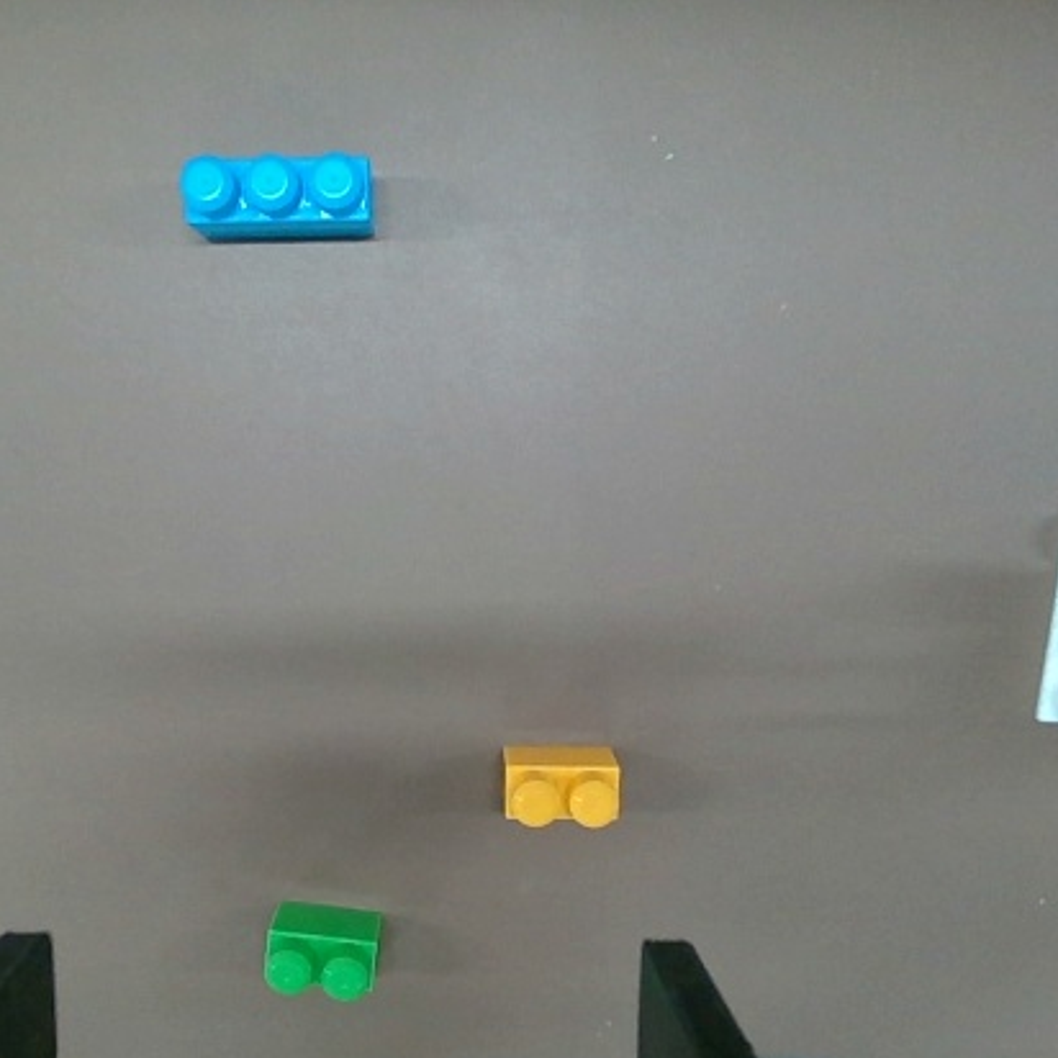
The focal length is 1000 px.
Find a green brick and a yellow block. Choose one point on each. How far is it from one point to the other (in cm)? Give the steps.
Green brick: at (322, 946), depth ≈ 56.3 cm
Yellow block: at (550, 779), depth ≈ 54.5 cm
Gap across the image ≈ 16.1 cm
Depth gap = 56.3 - 54.5 = 1.8 cm
Straight-line distance = √(gap across the image² + depth gap²) = √(16.1² + 1.8²) = 16.2 cm
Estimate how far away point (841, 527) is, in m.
0.558
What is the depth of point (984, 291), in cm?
53.5
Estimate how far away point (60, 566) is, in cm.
57.5
